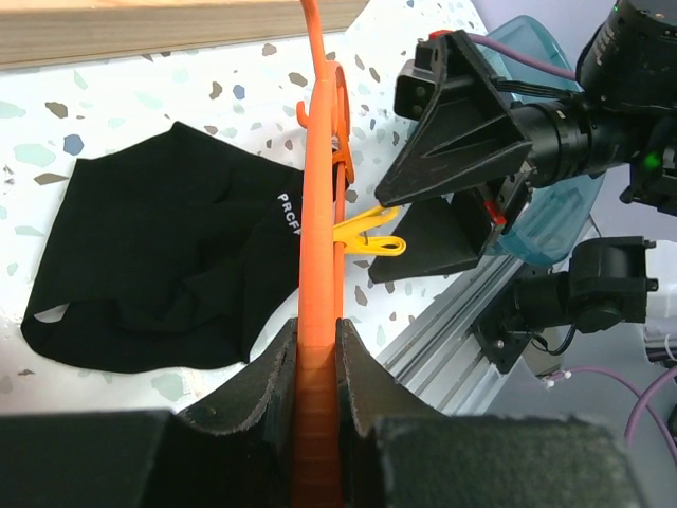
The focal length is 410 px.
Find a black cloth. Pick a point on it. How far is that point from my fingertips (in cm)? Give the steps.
Where the fingertips would meet: at (322, 325), depth ≈ 14.8 cm
Black cloth: at (170, 258), depth ≈ 29.6 cm
Ahead = object depth − fingertip depth = 29.6 − 14.8 = 14.8 cm
Right of the fingertips ≈ -11.7 cm
Down from the fingertips ≈ -2.3 cm
Straight-line distance = √(ahead² + right² + down²) = √(14.8² + (-11.7)² + (-2.3)²) = 19.0 cm
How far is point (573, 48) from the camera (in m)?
0.61
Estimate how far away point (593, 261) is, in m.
0.41
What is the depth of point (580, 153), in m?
0.27
